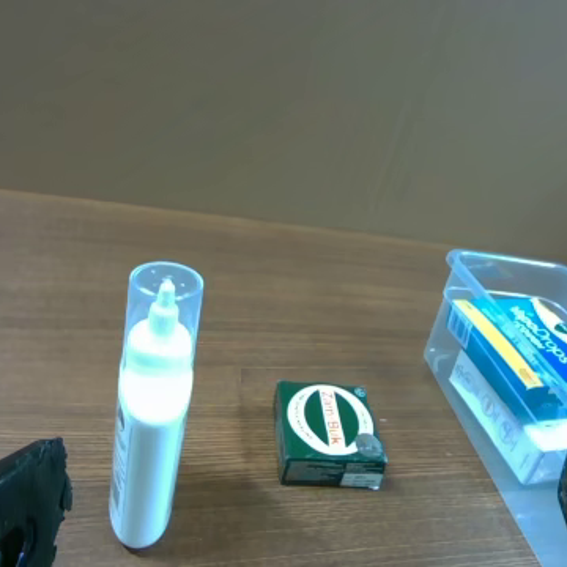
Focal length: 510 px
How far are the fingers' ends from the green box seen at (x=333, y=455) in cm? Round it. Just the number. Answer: 21
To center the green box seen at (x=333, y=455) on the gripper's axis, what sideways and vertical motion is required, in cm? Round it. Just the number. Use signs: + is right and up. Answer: 1, -15
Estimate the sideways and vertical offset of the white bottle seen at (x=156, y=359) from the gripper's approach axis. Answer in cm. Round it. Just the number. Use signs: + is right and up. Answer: -6, -4
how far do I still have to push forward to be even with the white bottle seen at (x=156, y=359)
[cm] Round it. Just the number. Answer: 10
